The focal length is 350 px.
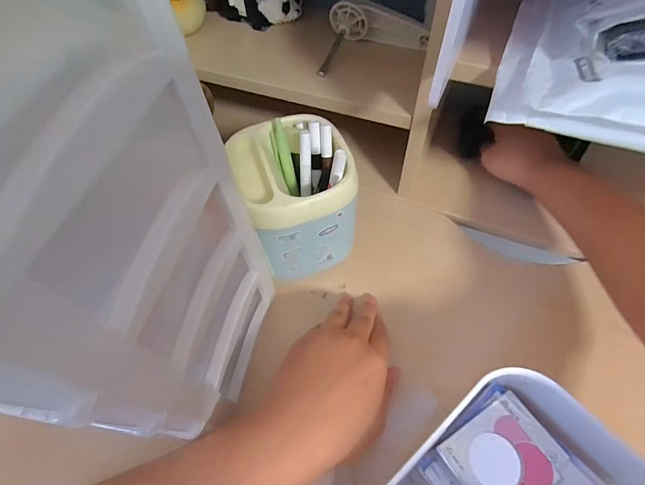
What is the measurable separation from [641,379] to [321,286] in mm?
280

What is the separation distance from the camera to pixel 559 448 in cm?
21.9

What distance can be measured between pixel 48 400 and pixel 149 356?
0.042 meters

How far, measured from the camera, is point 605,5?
8.35 inches

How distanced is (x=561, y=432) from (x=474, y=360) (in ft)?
0.305

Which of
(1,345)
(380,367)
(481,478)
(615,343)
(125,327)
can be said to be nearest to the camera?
(1,345)

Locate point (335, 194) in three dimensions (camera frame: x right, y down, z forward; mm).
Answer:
(10, -37, 265)

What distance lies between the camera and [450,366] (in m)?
0.311

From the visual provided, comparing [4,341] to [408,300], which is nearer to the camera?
[4,341]

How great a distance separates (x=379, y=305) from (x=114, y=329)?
0.246 m

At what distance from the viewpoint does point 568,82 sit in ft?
0.729

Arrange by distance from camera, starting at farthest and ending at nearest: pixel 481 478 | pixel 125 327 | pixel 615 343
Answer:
pixel 615 343 → pixel 481 478 → pixel 125 327

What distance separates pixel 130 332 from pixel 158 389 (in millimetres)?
43

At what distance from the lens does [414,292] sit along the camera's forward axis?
1.140ft

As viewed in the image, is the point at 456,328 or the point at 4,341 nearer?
the point at 4,341

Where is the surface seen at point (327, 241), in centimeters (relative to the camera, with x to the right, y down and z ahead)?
(0.5, -0.1, 30.1)

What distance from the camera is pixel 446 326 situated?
13.06 inches

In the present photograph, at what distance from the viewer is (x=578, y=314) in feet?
1.062

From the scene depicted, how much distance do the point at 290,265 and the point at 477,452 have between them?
0.635ft

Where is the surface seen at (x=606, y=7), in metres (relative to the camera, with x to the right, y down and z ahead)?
(0.173, -0.143, 0.211)

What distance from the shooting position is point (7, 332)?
0.095 m

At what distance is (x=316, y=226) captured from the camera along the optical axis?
0.280 m

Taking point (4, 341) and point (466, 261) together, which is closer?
point (4, 341)
